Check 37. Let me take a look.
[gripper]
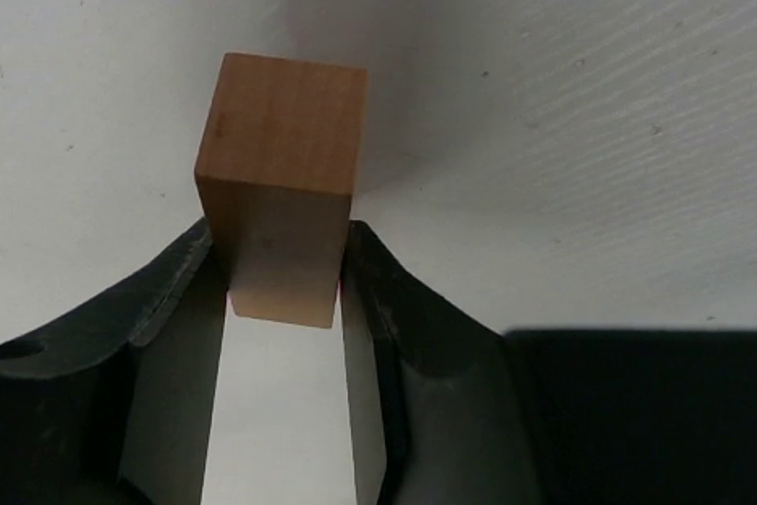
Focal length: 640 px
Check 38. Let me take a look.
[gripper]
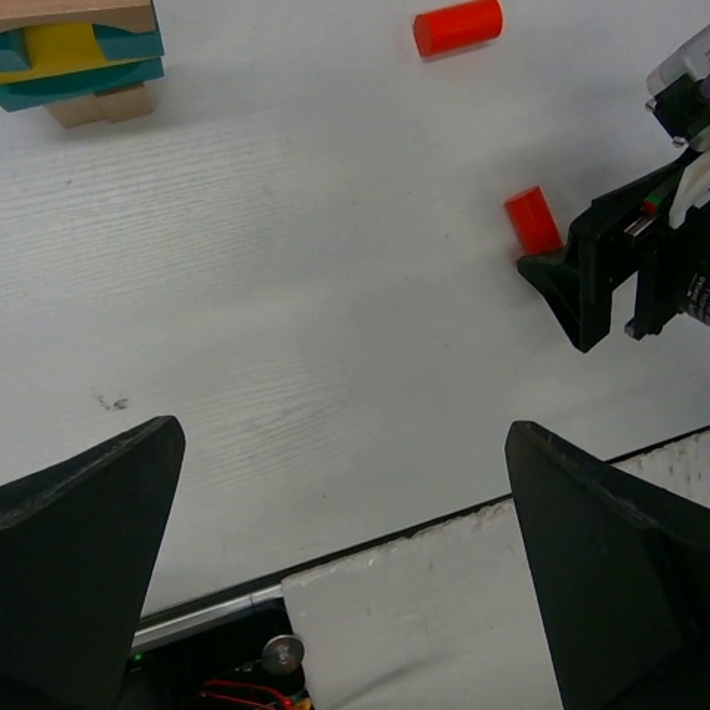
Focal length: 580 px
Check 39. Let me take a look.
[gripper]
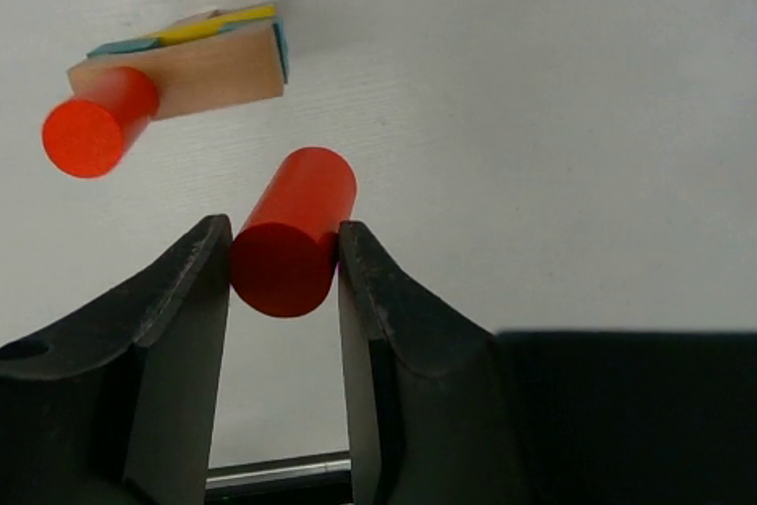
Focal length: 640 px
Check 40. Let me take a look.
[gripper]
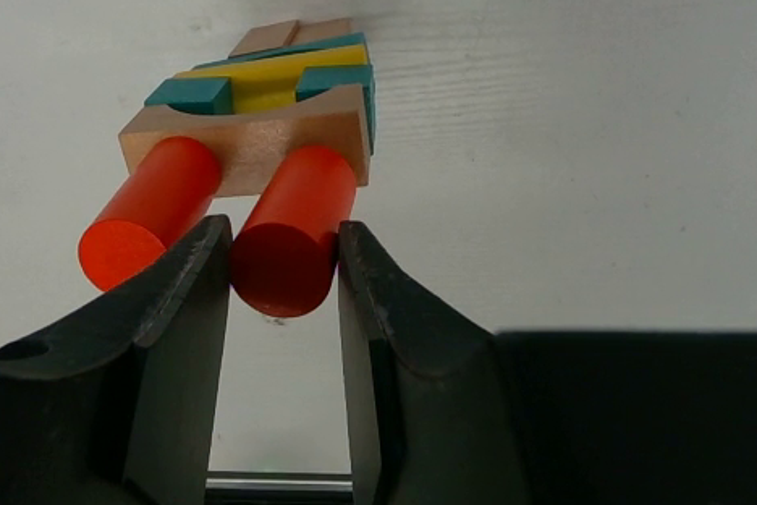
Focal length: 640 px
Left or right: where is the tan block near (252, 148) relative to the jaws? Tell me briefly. The tan block near (252, 148)? left.
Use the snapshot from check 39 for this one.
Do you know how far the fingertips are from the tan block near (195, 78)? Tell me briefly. 9.6 centimetres from the fingertips.
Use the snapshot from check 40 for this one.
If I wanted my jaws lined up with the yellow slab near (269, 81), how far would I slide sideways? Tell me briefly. Maybe 1.0 centimetres to the left.
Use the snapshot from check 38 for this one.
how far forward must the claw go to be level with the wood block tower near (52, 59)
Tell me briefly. About 16.5 centimetres along the axis.
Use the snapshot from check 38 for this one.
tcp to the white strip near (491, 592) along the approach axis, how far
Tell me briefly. Roughly 6.3 centimetres.
